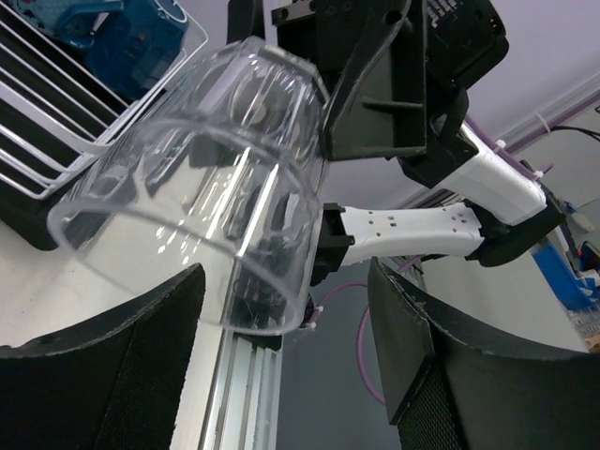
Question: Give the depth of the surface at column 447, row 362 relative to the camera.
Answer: Around 0.087 meters.

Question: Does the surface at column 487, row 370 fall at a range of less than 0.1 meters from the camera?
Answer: Yes.

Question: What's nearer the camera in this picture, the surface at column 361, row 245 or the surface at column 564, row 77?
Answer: The surface at column 361, row 245 is closest.

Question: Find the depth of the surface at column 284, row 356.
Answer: 0.492 meters or so.

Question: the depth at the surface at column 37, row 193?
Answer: Depth: 0.307 meters.

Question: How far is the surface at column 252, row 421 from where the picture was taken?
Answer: Maybe 0.404 meters.

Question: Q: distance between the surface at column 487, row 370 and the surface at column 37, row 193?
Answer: 0.358 meters

